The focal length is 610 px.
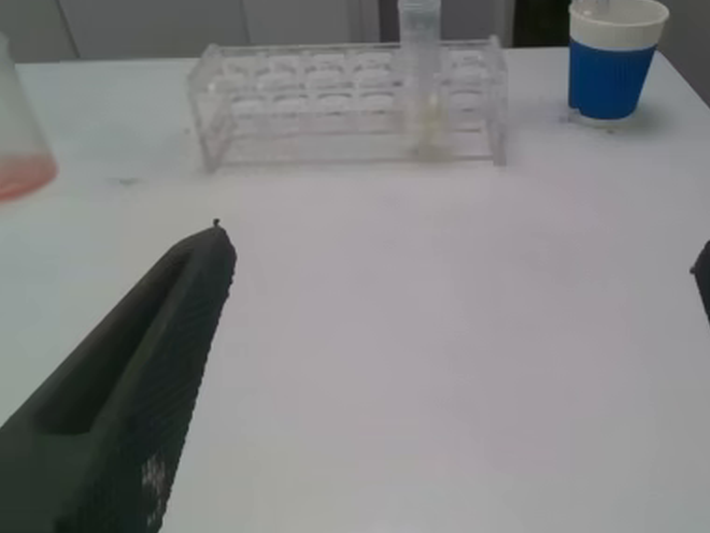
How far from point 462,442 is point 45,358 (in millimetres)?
238

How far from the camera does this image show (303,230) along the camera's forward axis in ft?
1.402

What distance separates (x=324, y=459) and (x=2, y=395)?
0.181m

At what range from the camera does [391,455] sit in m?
0.285

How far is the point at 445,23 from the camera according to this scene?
4.160ft

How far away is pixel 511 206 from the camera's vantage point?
428mm

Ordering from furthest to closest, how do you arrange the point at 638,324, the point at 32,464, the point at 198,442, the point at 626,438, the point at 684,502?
the point at 638,324 → the point at 198,442 → the point at 626,438 → the point at 684,502 → the point at 32,464

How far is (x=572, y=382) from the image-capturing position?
306mm

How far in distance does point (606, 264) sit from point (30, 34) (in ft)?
4.772

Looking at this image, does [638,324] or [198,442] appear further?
[638,324]

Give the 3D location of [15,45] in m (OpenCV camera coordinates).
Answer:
(-0.745, -0.487, 1.421)

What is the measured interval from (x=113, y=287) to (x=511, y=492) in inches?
10.81

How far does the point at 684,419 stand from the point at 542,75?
0.412 metres

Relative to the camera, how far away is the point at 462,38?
1263 millimetres

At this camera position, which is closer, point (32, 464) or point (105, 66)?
point (32, 464)

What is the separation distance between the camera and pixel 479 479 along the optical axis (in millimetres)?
270

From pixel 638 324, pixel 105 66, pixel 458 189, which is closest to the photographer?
pixel 638 324

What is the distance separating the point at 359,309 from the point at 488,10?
100.7cm

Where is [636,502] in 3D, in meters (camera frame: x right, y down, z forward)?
(0.124, 0.104, 0.253)

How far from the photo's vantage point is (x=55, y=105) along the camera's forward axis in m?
0.621

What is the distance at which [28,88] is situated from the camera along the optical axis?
65.8 cm

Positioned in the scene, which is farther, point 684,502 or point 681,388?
point 681,388

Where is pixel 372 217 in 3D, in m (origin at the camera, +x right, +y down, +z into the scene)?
(0.014, -0.034, 0.432)
